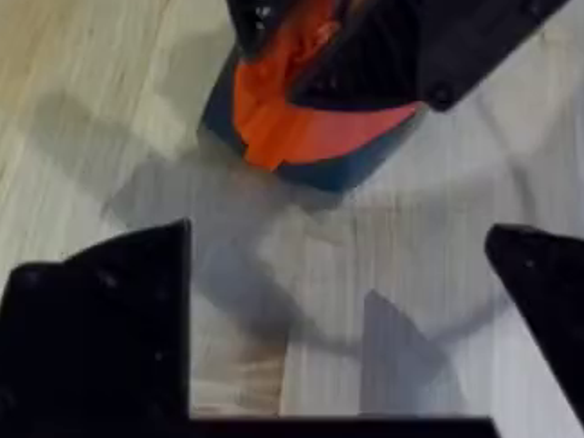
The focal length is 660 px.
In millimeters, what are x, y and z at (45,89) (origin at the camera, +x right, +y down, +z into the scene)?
(-120, -63, 305)

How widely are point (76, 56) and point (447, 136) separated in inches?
7.65

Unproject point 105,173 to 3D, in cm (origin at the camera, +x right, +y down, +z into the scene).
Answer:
(-8.7, -2.1, 29.7)

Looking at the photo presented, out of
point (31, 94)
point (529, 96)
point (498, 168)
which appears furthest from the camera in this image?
point (529, 96)

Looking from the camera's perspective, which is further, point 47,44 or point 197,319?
point 47,44

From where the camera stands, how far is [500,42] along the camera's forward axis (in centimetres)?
19.0

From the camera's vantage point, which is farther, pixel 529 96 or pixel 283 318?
pixel 529 96

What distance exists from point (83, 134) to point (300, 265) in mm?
119

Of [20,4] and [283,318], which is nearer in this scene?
[283,318]

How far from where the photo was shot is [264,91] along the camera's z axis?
266 mm

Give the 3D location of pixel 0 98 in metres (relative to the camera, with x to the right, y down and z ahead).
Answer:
(-0.140, -0.058, 0.298)

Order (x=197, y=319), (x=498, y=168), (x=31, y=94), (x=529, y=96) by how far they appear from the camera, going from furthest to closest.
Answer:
(x=529, y=96)
(x=498, y=168)
(x=31, y=94)
(x=197, y=319)

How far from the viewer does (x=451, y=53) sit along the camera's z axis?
0.196m

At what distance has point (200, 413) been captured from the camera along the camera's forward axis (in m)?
0.269

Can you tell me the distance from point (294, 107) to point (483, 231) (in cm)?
13.0

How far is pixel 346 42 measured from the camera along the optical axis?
210 mm

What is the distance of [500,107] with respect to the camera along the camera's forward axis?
367 mm

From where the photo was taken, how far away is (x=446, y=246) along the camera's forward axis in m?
0.327

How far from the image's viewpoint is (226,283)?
0.959 feet

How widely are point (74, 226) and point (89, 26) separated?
0.111m

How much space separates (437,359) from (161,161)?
0.153 m

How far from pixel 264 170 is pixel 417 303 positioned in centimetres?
9.3

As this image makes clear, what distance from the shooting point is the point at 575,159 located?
1.200 feet
